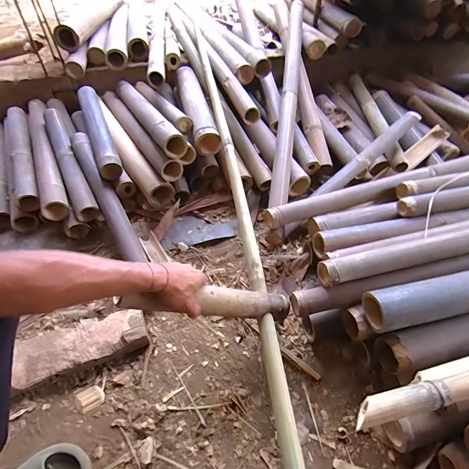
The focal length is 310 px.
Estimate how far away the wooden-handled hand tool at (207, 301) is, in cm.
57.6
